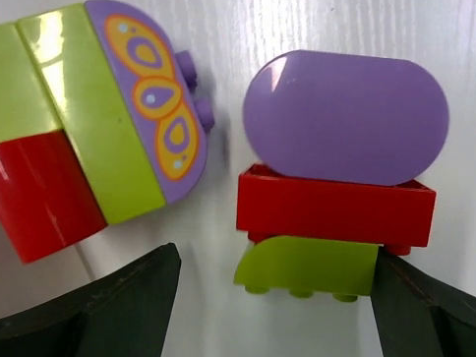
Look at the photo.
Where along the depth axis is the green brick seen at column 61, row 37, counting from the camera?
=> 11.0 cm
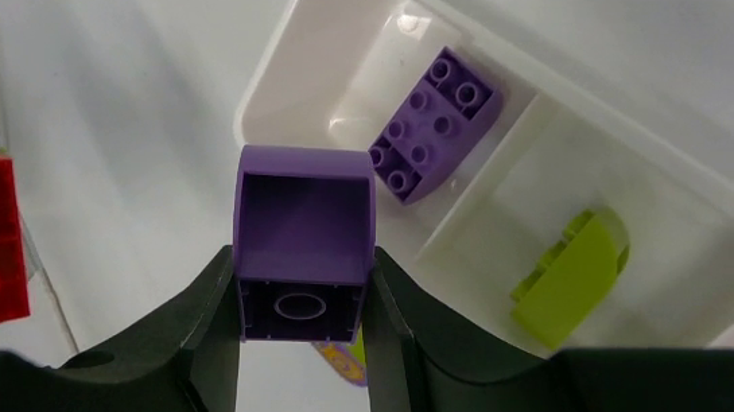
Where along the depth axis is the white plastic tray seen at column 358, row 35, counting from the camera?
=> 26.0 cm
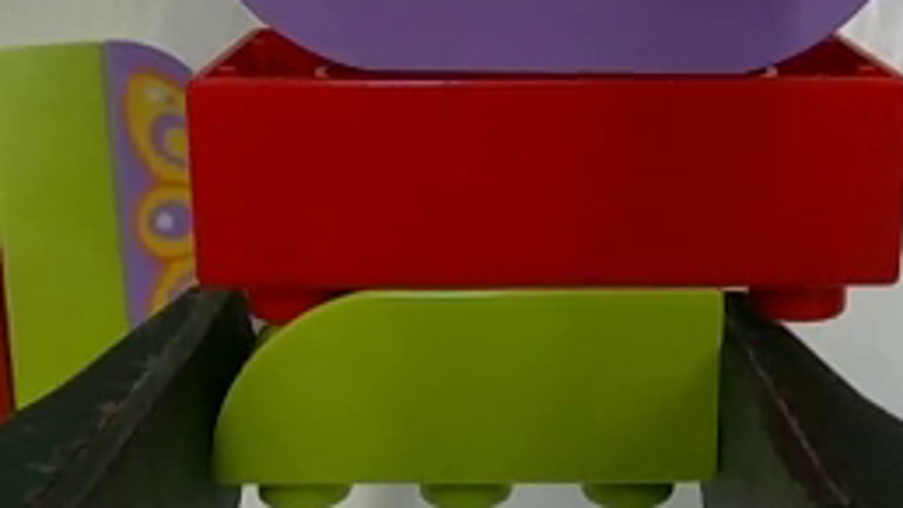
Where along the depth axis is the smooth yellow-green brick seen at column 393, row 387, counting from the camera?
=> 12.4 cm
